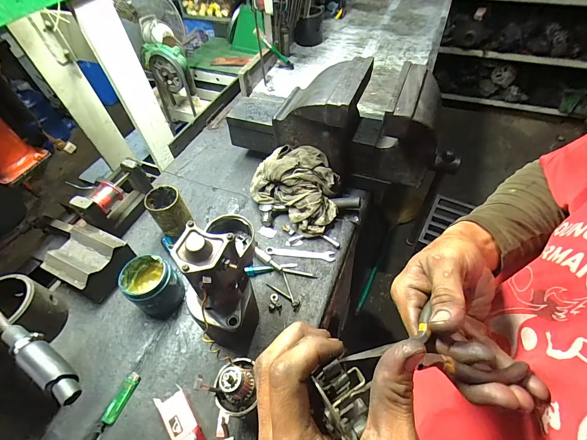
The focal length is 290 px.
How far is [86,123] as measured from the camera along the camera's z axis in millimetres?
1070

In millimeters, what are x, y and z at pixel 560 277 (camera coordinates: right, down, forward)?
(209, 45, 231)

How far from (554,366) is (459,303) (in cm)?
7.8

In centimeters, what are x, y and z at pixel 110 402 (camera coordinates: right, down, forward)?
(-32.4, 32.3, 52.1)

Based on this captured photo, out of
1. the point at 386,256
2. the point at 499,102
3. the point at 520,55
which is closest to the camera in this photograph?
the point at 386,256

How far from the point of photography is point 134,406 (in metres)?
0.517

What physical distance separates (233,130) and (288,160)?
9.06 inches

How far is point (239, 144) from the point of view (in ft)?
2.850

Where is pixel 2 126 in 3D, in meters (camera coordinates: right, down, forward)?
(-0.695, -0.224, 0.702)

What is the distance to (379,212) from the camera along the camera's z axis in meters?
1.738

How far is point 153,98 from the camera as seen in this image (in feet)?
3.061

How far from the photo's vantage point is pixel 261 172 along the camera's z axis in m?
0.753

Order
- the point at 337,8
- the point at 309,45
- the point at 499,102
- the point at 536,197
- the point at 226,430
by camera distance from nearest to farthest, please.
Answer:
the point at 536,197 < the point at 226,430 < the point at 309,45 < the point at 337,8 < the point at 499,102

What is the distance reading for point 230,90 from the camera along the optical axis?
1118 mm

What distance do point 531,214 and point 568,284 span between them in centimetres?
13.4

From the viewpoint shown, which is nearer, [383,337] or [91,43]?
[91,43]

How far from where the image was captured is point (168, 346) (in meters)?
0.576

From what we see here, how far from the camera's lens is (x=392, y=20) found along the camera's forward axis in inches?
56.99

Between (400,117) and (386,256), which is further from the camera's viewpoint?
(386,256)

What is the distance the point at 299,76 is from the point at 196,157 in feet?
1.958

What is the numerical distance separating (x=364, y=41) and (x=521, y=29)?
1.543m

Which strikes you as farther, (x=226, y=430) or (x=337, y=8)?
(x=337, y=8)

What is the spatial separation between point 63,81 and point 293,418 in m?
1.224
